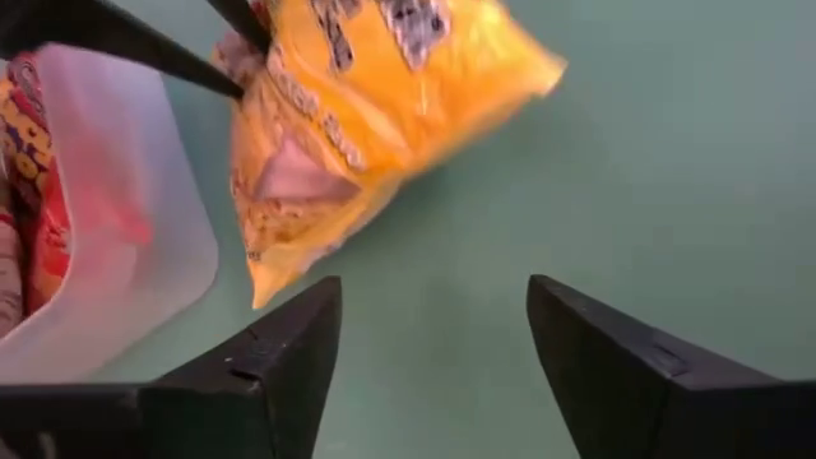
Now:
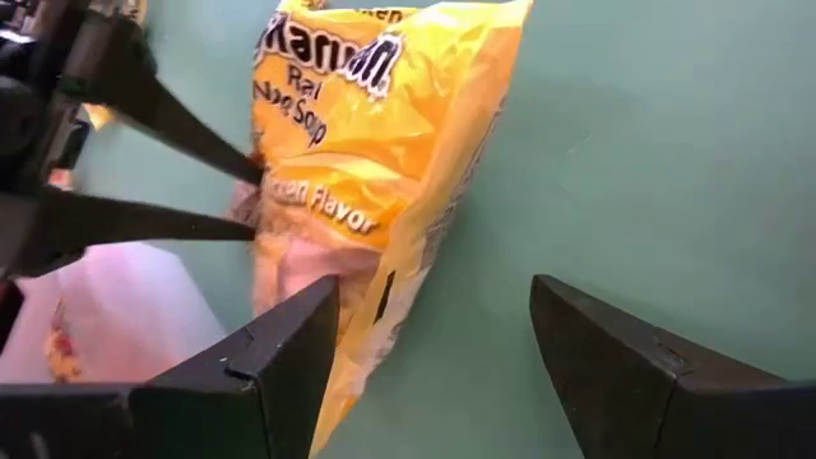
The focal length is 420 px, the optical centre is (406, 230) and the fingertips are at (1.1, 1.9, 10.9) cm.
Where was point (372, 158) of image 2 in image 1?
[386, 115]
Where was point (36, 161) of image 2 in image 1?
out of view
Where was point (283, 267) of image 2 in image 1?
[272, 164]
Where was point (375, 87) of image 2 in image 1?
[411, 56]
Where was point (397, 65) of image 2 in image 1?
[437, 50]
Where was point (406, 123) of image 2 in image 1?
[427, 104]
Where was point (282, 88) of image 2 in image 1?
out of view
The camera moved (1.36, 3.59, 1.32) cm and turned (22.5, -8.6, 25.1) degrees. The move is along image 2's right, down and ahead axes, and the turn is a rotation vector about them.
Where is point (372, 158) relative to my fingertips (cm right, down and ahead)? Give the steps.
In image 1: (386, 115)
Lens distortion: small
Corrected for the turn = (386, 115) rotated by (-22.5, 8.6, -25.1) degrees = (437, 283)
Disparity in y = 283 − 158 = 125 px
Pixels from centre = 283 − 230 = 53 px
Depth = (focal length × move down − pixels from centre × move ahead) ÷ disparity = (420 × 3.59 − 53 × 1.32) ÷ 125 = (1507.8 − 69.96) ÷ 125 = 1437.84 ÷ 125 = 11.5 cm
Right of the camera = (x − centre x) × depth ÷ focal length = (372 − 406) × 11.5 ÷ 420 = -0.9 cm
Down from the camera = (y − centre y) × depth ÷ focal length = (158 − 230) × 11.5 ÷ 420 = -2.0 cm
From the fingertips = (right, down, depth) − fingertips = (-0.9, -2.0, 11.5) − (1.1, 1.9, 10.9) = (-2.0, -3.9, 0.6) cm
Would closing now pinch that exact spot? no
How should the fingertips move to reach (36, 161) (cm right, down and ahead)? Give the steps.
In image 1: out of view, so can't triangulate
Depth by eye ≈ 12.9 cm
Right of the camera ≈ -11.5 cm
Down from the camera ≈ -2.2 cm
From the fingertips = (right, down, depth) − fingertips = (-11.5, -2.2, 12.9) − (1.1, 1.9, 10.9) = (-12.6, -4.1, 2.0) cm
Would closing now pinch that exact spot? no
